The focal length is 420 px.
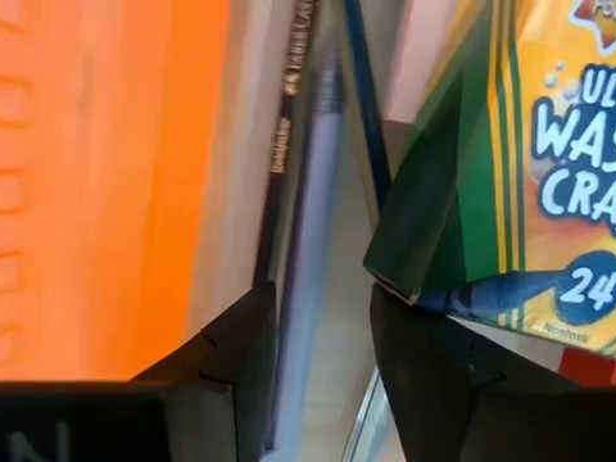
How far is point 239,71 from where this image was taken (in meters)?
0.123

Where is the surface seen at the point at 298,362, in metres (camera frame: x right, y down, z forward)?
(-0.003, 0.040, 0.125)

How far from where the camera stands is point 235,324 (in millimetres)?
80

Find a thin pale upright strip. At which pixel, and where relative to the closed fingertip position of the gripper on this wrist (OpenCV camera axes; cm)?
[312,257], offset (-0.3, -1.2, 1.2)

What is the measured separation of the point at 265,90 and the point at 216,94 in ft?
0.049

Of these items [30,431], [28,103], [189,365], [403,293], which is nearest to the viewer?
[30,431]

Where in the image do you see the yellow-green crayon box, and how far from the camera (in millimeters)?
[549, 167], 79 millimeters

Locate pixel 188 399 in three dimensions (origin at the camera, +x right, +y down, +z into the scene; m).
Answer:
(-0.013, 0.018, 0.044)

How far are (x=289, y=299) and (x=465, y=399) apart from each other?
6.8cm

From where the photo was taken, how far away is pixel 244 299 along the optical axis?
94 millimetres

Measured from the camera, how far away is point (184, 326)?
0.425 feet

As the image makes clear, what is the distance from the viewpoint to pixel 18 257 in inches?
4.64

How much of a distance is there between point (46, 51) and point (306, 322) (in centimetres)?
10.8

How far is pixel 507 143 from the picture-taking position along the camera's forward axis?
0.255 feet

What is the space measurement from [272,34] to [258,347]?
0.091m

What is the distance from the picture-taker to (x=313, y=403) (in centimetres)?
13.6

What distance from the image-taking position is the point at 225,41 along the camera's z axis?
123 mm

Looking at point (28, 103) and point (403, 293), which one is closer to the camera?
point (403, 293)

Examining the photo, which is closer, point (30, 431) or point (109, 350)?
point (30, 431)
